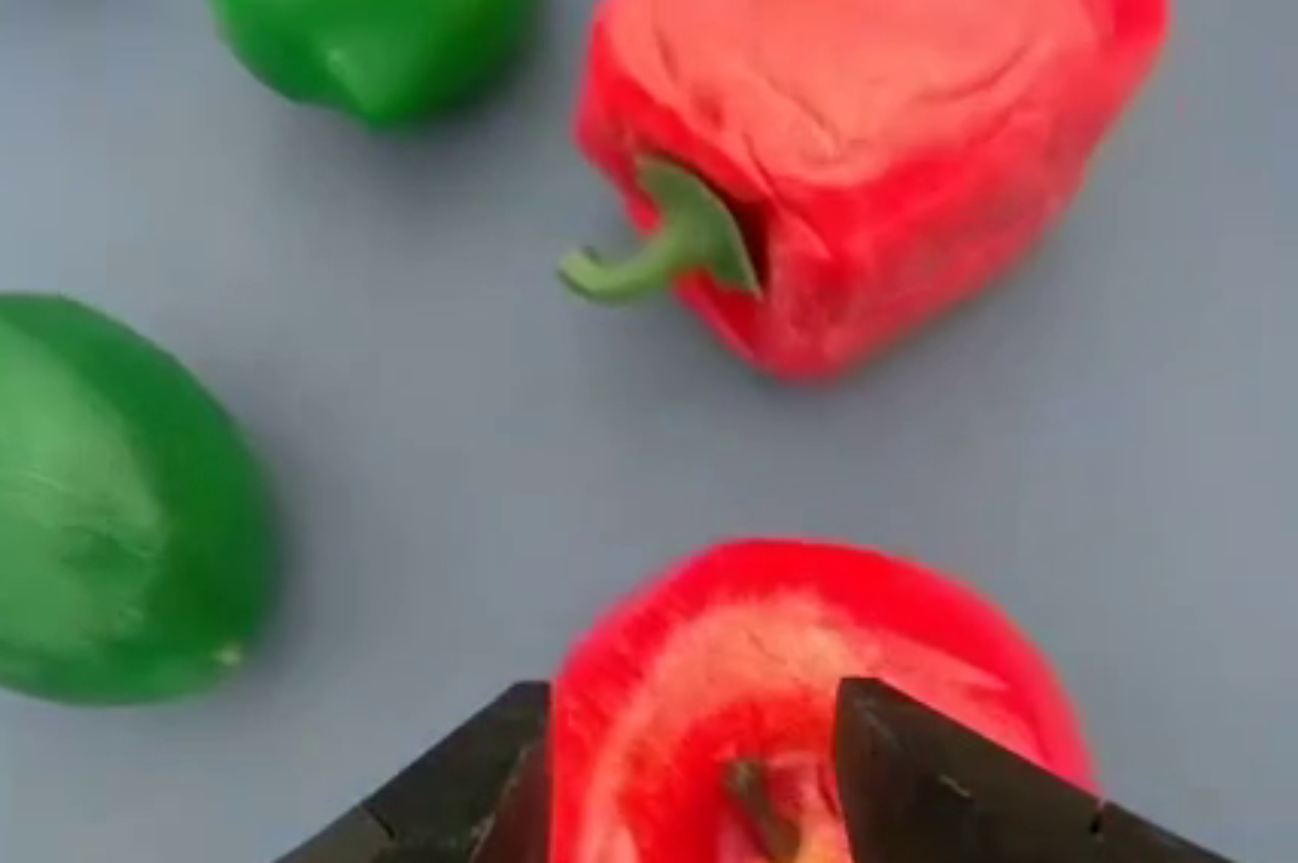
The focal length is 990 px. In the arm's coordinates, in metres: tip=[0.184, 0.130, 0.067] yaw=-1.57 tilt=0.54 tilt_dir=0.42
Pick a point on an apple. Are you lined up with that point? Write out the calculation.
Apple: pixel (794, 806)
Spot straight below the gripper: (708, 711)
Error right in the picture ≈ 0.010 m
Error up in the picture ≈ -0.012 m
Picture right, in the arm's axes = (cos(yaw), sin(yaw)) = (cos(-1.57), sin(-1.57)) = (0.001, -1.000)
Picture up, in the arm's axes = (-sin(yaw), cos(yaw)) = (1.000, 0.001)
Move = error right × picture right + error up × picture up = 0.010 × (0.001, -1.000) + (-0.012) × (1.000, 0.001) = (-0.012, -0.010) m
Target = tip + move = (0.184, 0.130) + (-0.012, -0.010) = (0.172, 0.120) m
Length of the move = √((-0.012)² + (-0.010)²) = 0.016 m
Lined up (within 0.02 m)? 0.016 < 0.02, so yes
